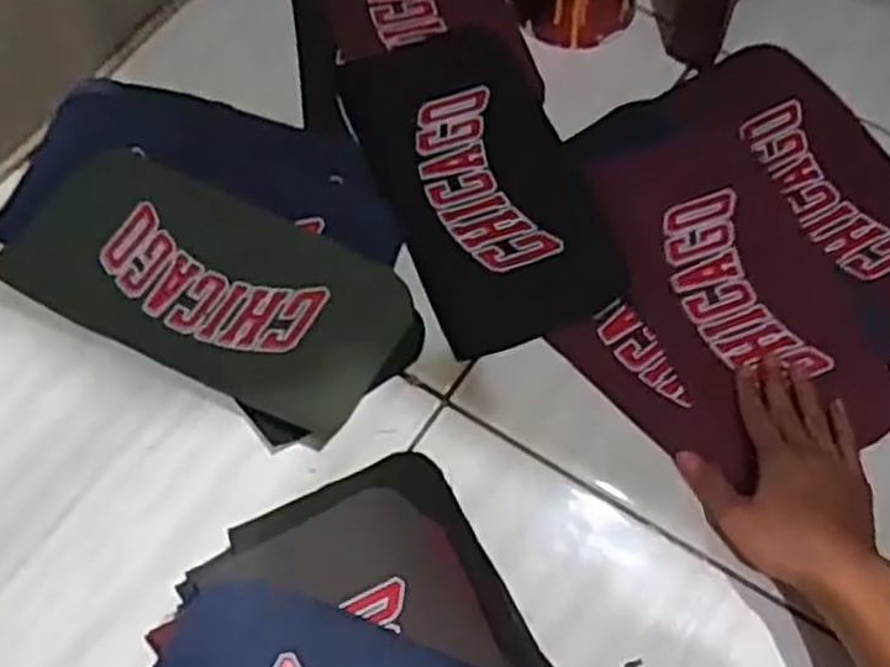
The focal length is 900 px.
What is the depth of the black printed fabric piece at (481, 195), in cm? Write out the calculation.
Edge pixels: (413, 42), (547, 337)
Actual size ~ 25.4 cm
Size in the image = sqrt((547 - 413)**2 + (337 - 42)**2) = 324 px
Depth = focal length * actual size / size in the image = 900 * 25.4 / 324 = 70.6 cm
